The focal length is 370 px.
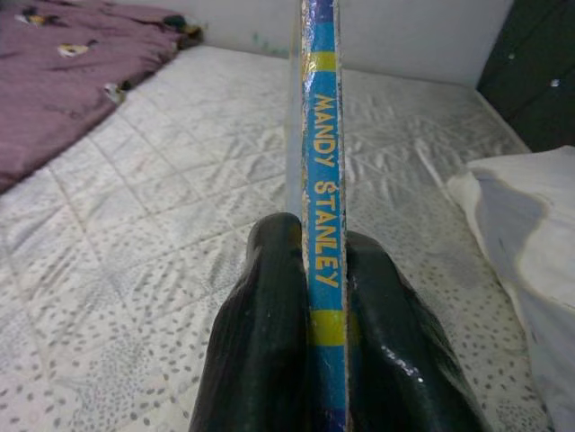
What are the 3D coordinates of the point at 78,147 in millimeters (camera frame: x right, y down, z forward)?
(-437, -141, 743)

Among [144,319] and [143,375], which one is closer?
[143,375]

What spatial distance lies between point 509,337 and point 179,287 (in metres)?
0.471

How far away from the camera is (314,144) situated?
0.073m

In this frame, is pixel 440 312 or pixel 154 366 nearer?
pixel 154 366

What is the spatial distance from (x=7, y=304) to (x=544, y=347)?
2.158ft

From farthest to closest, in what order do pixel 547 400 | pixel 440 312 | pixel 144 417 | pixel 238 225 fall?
1. pixel 238 225
2. pixel 440 312
3. pixel 547 400
4. pixel 144 417

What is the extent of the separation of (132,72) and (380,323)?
3.700 ft

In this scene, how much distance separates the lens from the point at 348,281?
7.0 centimetres

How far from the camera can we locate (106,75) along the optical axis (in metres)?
0.963

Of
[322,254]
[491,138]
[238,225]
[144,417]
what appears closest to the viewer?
[322,254]

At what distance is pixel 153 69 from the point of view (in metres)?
1.090

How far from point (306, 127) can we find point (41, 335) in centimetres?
48.3

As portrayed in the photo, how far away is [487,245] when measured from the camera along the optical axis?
614 mm

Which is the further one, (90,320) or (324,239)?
(90,320)

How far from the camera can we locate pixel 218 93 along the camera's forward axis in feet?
3.414

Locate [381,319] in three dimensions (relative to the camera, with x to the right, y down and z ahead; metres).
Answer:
(0.015, 0.017, 0.062)

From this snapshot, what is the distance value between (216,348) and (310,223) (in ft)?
0.091

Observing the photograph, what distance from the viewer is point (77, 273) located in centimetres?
49.8

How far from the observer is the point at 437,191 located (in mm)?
793

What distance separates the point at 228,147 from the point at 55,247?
405 mm

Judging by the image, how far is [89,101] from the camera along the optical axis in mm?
849

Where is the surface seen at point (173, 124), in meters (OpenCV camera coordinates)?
(-0.281, -0.217, 0.865)
